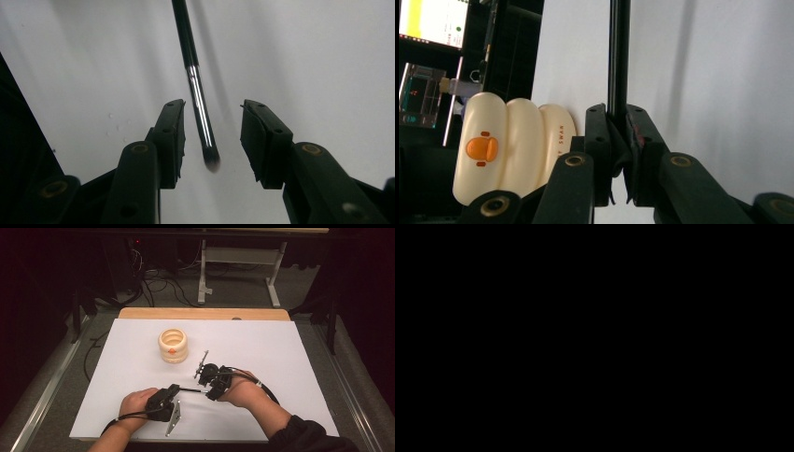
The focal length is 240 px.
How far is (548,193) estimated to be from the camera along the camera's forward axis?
0.197 ft

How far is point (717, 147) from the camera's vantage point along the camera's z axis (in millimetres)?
102

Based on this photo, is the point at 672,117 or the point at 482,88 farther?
the point at 482,88

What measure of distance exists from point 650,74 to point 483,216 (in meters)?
0.122

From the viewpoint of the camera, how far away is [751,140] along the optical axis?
0.091 meters

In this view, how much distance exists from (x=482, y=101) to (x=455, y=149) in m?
1.589

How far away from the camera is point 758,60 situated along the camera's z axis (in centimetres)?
9.3

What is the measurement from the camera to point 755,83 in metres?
0.093

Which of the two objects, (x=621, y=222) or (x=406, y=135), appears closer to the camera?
(x=621, y=222)

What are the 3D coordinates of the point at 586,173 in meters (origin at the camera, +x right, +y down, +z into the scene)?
(-0.003, 0.018, 0.068)

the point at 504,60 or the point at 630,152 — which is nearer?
the point at 630,152

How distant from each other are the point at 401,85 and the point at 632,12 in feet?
5.595

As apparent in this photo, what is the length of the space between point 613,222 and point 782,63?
0.128m

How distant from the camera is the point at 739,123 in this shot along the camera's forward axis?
0.314 ft

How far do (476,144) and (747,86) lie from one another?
0.171 meters

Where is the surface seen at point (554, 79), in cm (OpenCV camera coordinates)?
(-6.0, -4.7, 33.2)

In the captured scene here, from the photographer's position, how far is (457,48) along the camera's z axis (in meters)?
1.497

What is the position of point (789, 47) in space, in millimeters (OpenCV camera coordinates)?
(68, -23, 85)

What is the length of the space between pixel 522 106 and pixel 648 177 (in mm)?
160

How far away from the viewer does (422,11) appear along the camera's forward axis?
4.540 feet

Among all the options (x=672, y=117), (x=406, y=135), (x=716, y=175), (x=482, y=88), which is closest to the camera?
(x=716, y=175)

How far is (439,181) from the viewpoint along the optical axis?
5.205 feet

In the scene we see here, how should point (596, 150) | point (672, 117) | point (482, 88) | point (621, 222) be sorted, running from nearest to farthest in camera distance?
point (596, 150)
point (672, 117)
point (621, 222)
point (482, 88)
